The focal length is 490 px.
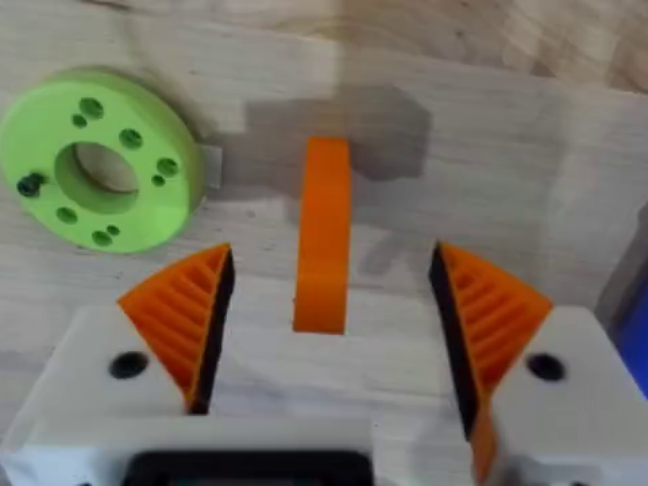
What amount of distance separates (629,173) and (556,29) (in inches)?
3.38

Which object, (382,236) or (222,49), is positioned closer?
(222,49)

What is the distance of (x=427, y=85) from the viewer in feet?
0.713

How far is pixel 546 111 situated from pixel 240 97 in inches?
5.44

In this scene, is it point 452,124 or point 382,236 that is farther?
point 382,236

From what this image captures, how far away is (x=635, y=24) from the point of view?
20.0 centimetres

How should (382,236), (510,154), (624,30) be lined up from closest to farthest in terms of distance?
1. (624,30)
2. (510,154)
3. (382,236)

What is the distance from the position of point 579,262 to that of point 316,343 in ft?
0.535

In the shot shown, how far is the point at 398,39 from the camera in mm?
206

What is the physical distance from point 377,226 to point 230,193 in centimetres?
7.9

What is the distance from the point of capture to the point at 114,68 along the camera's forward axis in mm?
215

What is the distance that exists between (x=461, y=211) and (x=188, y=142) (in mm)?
140

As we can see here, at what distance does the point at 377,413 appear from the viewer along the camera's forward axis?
0.364 metres

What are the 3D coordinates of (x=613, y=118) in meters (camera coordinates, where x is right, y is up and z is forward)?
(0.132, 0.057, 0.224)

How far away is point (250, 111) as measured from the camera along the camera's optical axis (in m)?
0.226

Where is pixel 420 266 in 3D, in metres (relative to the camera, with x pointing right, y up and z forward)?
(0.054, -0.013, 0.279)

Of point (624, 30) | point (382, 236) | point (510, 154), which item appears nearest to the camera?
point (624, 30)

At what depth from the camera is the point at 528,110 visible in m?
0.223

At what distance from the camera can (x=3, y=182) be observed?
0.252m

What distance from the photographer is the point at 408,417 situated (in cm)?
36.6

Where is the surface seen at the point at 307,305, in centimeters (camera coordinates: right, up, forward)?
(-0.6, -2.3, 18.3)

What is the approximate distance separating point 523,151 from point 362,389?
196mm

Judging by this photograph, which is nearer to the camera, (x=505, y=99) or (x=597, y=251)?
(x=505, y=99)
